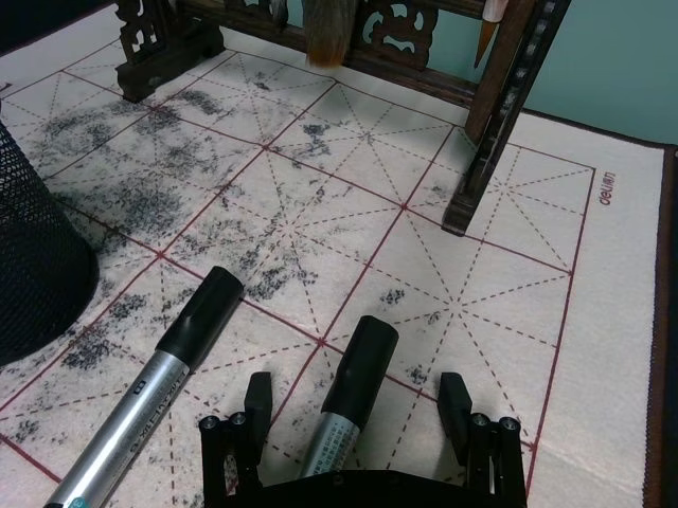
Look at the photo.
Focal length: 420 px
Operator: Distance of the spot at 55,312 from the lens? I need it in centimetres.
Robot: 18.6
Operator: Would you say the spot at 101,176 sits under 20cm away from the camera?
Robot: No
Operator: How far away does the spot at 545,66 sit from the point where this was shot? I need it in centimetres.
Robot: 30.7
